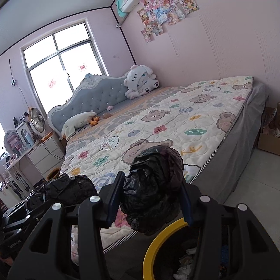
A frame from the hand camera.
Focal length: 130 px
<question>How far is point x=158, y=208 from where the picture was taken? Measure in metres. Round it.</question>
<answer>0.09 metres</answer>
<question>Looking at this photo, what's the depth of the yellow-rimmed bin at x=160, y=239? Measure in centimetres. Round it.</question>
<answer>26 centimetres</answer>
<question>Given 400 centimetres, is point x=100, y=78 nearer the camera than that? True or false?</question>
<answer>true</answer>
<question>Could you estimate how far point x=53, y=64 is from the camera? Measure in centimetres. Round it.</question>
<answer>188 centimetres</answer>
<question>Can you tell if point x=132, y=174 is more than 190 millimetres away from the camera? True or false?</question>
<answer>false</answer>
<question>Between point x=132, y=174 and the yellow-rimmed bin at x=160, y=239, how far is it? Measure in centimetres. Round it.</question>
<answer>28 centimetres</answer>
